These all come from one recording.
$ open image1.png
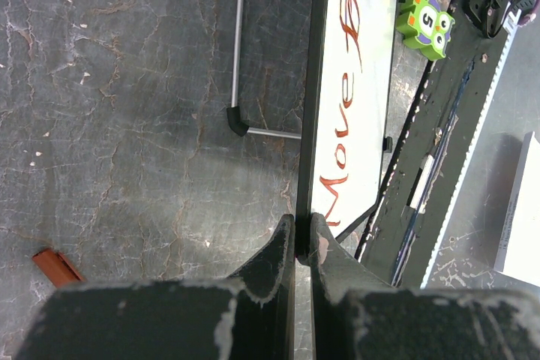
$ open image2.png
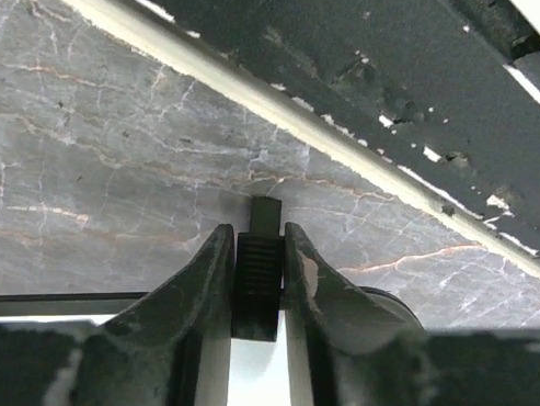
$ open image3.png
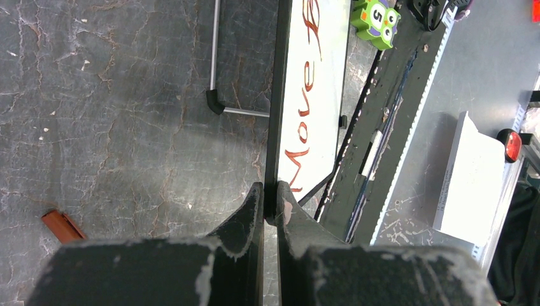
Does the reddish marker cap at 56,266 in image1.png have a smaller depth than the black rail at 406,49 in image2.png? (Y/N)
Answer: N.
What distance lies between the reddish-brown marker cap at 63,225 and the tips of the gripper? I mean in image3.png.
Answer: 18 centimeters.
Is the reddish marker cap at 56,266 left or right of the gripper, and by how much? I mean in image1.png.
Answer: Left: 17 centimeters.
